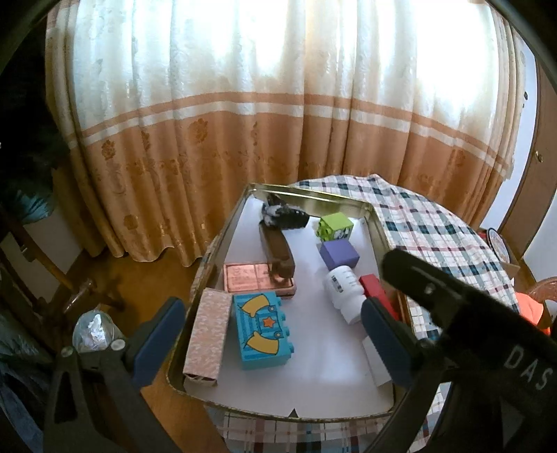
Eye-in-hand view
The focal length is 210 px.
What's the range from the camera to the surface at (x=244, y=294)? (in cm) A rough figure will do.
19 centimetres.

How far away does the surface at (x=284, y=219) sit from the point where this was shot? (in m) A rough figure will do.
0.27 metres.

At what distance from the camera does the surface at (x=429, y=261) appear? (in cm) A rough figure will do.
28 centimetres.

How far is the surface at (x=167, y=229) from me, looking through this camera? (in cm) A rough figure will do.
80 centimetres.

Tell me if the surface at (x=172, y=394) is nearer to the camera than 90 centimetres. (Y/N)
Y.

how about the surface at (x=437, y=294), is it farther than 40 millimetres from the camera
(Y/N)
Y.

